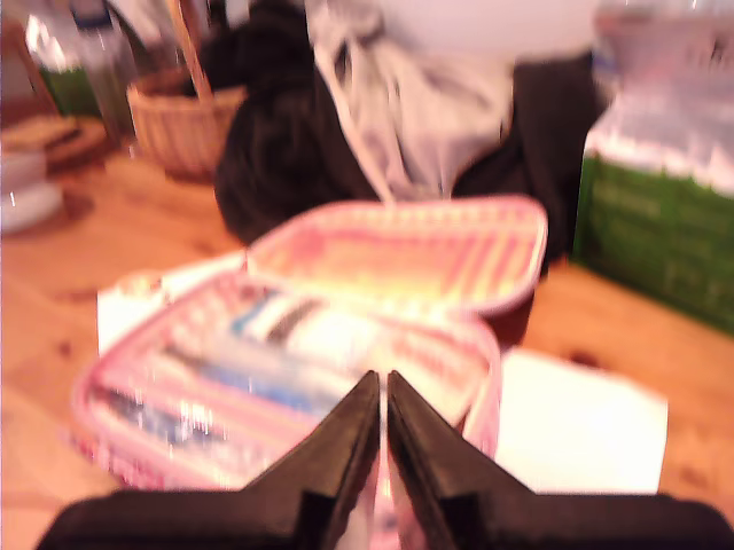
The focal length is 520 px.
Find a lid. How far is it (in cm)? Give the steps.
Position in the image: (462, 254)
Opposite edges: (254, 263), (543, 253)
Apparent size = sqrt((543 - 254)^2 + (263 - 253)^2) = 289 px
Actual size: about 24.4 cm
Depth = focal length * actual size / apparent size = 520 * 24.4 / 289 = 43.9 cm
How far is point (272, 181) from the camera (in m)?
0.63
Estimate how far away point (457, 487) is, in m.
0.08
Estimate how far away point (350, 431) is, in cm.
9.7
